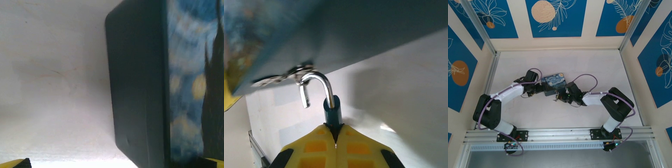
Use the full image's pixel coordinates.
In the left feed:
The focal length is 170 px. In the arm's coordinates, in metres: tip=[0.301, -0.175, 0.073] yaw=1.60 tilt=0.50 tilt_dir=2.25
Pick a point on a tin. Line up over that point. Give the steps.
Tin: at (138, 87)
Going straight down, the gripper lands at: (86, 136)
Gap right in the image ≈ 0.018 m
Gap up in the image ≈ 0.042 m
Image right, in the arm's axes = (cos(yaw), sin(yaw)) = (cos(1.60), sin(1.60)) = (-0.029, 1.000)
Image up, in the arm's axes = (-sin(yaw), cos(yaw)) = (-1.000, -0.029)
Move = gap right * image right + gap up * image up = 0.018 * (-0.029, 1.000) + 0.042 * (-1.000, -0.029) = (-0.043, 0.017) m
New position = tip + move = (0.301, -0.175) + (-0.043, 0.017) = (0.258, -0.158) m
Distance to move = sqrt((-0.043)^2 + 0.017^2) = 0.046 m
Lined up before the move (within 0.02 m)? 0.046 >= 0.02, so no
